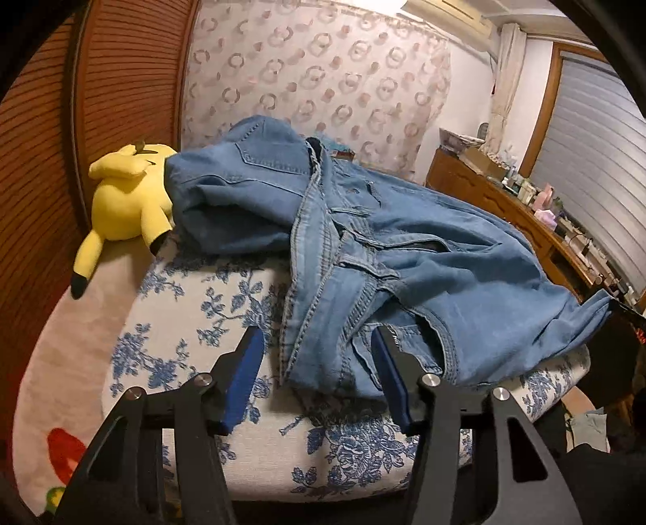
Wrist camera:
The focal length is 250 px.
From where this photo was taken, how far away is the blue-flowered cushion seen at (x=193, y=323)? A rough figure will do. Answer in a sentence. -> Relative to the camera, the blue-flowered cushion seen at (x=193, y=323) sits at a depth of 158mm.
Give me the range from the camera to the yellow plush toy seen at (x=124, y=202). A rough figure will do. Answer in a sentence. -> The yellow plush toy seen at (x=124, y=202) lies at roughly 379mm from the camera.
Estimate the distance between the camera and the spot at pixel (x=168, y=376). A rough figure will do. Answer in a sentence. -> The spot at pixel (x=168, y=376) lies at roughly 124mm from the camera.
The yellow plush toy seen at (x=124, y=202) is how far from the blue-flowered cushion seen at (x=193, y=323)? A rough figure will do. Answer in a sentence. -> From the blue-flowered cushion seen at (x=193, y=323) to the yellow plush toy seen at (x=124, y=202) it is 413mm.
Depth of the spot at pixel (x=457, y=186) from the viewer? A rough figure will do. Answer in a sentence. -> The depth at the spot at pixel (x=457, y=186) is 1650mm.
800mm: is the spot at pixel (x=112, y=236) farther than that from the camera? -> No.
